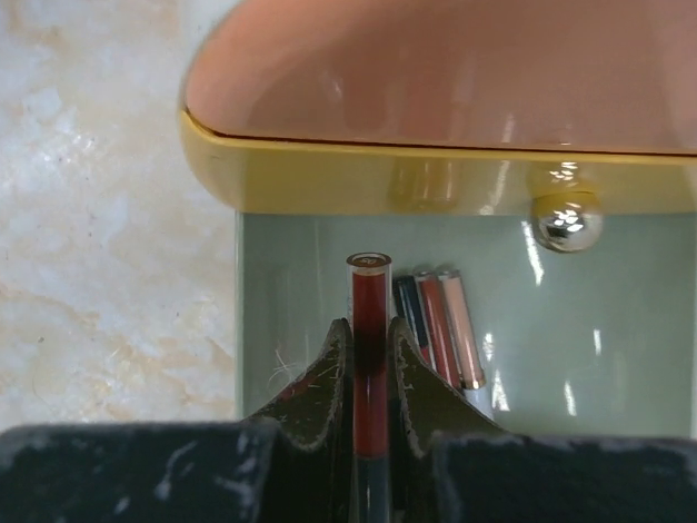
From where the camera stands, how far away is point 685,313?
0.22 m

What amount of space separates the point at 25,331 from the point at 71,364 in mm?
27

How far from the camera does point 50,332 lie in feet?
0.83

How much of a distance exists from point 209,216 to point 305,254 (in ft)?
0.18

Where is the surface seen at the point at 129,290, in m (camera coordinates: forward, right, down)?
(0.258, -0.113, 0.015)

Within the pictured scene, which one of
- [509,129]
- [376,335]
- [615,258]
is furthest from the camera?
[615,258]

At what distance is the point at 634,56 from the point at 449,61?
0.098 ft

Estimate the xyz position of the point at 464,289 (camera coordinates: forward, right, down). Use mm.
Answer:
(272, 67, 16)

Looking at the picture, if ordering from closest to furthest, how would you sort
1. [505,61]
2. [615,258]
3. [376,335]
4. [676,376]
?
[505,61], [376,335], [676,376], [615,258]

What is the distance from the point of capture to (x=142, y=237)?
10.26 inches

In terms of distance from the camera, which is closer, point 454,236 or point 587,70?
point 587,70

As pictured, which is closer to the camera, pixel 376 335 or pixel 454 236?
pixel 376 335

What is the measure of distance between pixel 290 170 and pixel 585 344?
22.6cm

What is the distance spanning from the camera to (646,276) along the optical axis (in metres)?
0.23

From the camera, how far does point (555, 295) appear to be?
0.886ft

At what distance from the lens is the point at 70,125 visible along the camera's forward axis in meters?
0.26

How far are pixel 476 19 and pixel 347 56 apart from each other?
0.78 inches

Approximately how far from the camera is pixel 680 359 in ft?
0.72

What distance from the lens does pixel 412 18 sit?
0.07m

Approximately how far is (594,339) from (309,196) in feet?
0.68

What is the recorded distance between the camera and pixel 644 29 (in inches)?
2.64

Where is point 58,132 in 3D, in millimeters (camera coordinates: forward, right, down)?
(256, -147, -65)

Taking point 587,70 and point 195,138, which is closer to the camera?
point 587,70
